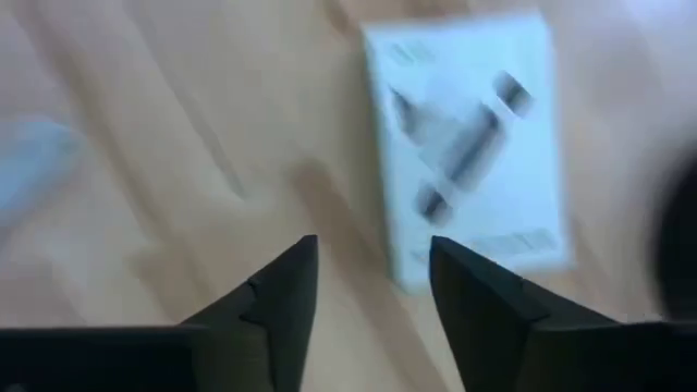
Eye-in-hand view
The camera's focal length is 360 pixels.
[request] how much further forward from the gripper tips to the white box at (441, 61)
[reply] 74 mm.
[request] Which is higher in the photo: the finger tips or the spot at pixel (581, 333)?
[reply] The finger tips.
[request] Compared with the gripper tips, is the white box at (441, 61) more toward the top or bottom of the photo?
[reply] Top.
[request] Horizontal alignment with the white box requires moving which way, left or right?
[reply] Right.
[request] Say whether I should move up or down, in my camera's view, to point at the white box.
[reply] Up.
